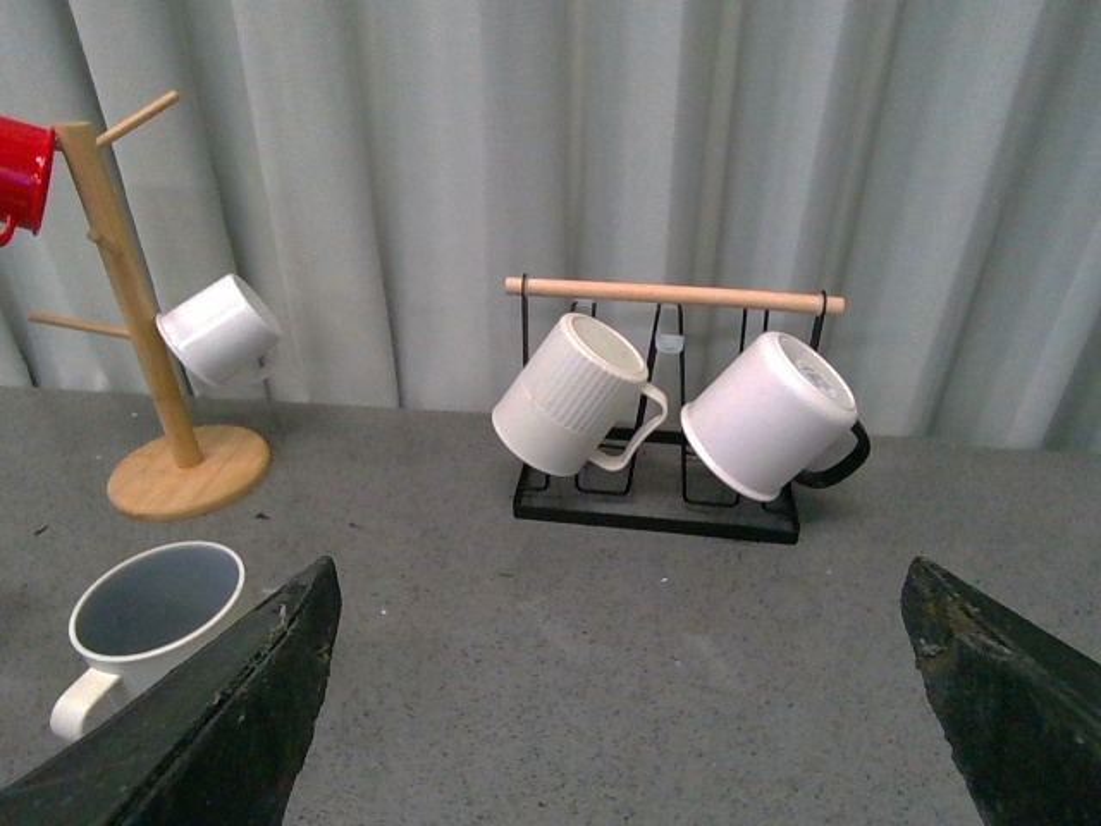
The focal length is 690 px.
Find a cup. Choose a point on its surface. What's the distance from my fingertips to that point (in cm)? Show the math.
Where the fingertips would meet: pixel (605, 575), depth ~ 10.0 cm
Cup: pixel (778, 412), depth ~ 44.3 cm
Forward = object depth - fingertip depth = 44.3 - 10.0 = 34.3 cm
Right of the fingertips ~ 13.9 cm
Down from the fingertips ~ -2.8 cm
Total distance = sqrt(forward**2 + right**2 + down**2) = sqrt(34.3**2 + 13.9**2 + (-2.8)**2) = 37.1 cm
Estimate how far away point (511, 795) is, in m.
0.356
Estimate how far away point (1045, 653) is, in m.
0.076
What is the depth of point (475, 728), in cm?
39.0
